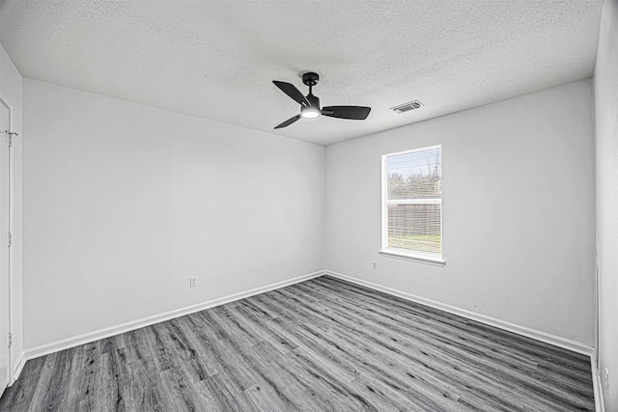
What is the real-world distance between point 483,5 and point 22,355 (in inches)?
176

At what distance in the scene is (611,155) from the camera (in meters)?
1.36

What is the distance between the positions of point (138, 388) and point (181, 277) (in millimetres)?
1484

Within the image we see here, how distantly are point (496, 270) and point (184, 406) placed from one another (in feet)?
10.9

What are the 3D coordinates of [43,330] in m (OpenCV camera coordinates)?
(-2.52, 1.18, 2.53)

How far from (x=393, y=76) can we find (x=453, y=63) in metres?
0.49

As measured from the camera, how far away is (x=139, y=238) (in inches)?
122

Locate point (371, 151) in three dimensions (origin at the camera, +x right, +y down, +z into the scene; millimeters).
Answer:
(1041, -904, 4457)

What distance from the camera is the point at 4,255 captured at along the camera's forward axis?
6.78ft

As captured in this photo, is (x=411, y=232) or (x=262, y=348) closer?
(x=262, y=348)

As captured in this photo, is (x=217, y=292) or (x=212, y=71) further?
(x=217, y=292)

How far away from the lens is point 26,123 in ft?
8.03

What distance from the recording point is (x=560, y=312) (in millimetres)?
2637

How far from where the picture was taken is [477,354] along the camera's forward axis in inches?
98.3

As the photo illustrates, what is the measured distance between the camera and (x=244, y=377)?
221 cm

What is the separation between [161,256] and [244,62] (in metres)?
2.46

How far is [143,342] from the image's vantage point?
2758mm

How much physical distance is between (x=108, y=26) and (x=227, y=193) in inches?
92.9

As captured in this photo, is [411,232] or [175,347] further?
[411,232]

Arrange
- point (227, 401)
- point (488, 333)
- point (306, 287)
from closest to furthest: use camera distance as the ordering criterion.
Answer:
1. point (227, 401)
2. point (488, 333)
3. point (306, 287)

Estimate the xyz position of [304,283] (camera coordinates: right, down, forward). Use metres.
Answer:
(-0.08, 1.37, 4.73)

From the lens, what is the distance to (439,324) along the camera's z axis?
10.2 feet

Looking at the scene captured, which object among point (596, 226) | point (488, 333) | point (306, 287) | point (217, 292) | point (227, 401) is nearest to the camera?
point (227, 401)
